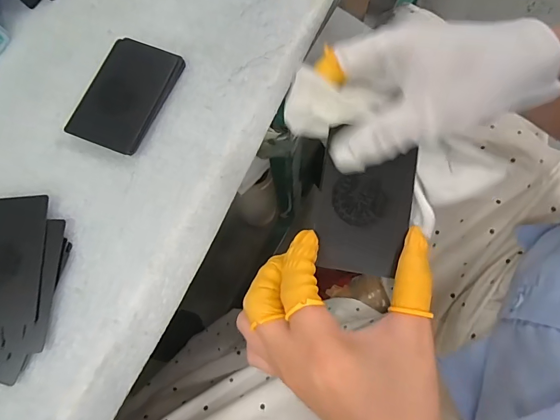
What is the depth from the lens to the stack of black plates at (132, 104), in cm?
29.1
